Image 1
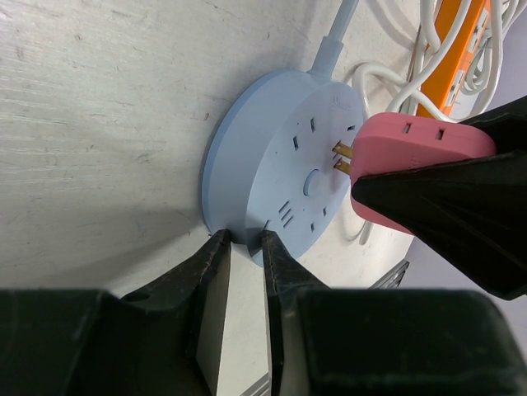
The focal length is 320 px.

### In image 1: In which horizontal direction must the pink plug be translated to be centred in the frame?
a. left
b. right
a

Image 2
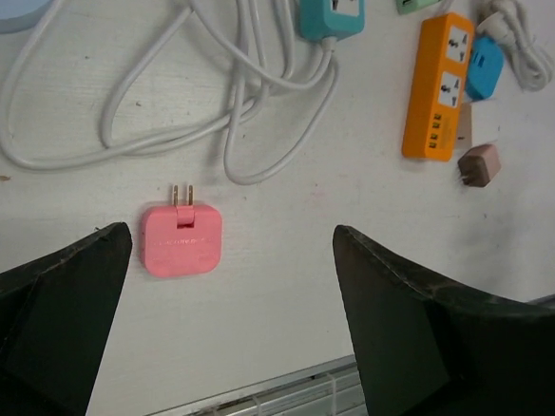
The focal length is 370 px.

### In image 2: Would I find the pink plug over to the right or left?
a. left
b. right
a

